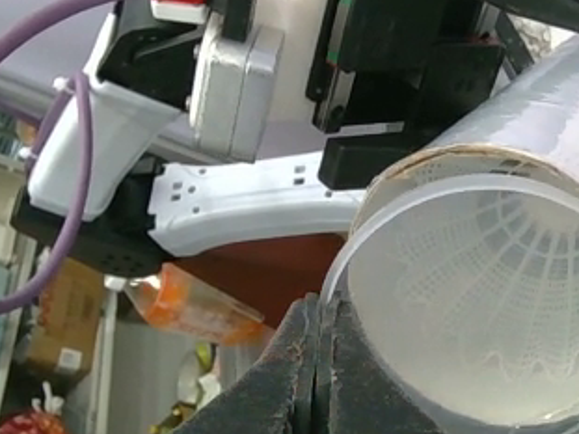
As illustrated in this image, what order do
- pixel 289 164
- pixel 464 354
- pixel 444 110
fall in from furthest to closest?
pixel 289 164
pixel 444 110
pixel 464 354

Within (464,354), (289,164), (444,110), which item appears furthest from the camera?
(289,164)

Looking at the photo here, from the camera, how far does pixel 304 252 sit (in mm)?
778

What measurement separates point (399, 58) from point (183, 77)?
13.9 centimetres

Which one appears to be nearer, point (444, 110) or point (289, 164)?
point (444, 110)

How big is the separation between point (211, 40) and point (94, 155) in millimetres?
254

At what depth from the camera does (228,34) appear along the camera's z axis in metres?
0.247

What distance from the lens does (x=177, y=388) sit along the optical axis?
249.2 cm

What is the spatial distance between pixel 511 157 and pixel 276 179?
394 mm

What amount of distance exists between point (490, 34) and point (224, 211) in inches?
10.83

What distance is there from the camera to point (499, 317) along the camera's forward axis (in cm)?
16.9

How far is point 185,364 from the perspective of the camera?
8.400 ft

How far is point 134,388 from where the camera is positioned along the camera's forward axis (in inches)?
94.56

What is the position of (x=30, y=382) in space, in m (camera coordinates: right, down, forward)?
(-0.749, 0.482, 2.198)

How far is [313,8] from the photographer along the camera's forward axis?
277mm

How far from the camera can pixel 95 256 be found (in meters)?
0.586

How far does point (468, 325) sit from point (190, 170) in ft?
1.440

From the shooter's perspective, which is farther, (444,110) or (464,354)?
(444,110)

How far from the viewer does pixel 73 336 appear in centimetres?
229.6

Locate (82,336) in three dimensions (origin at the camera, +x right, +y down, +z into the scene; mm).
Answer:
(-631, 366, 2312)

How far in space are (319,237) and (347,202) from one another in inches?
10.93

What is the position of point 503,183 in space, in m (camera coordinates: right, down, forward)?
(0.045, -0.007, 0.151)
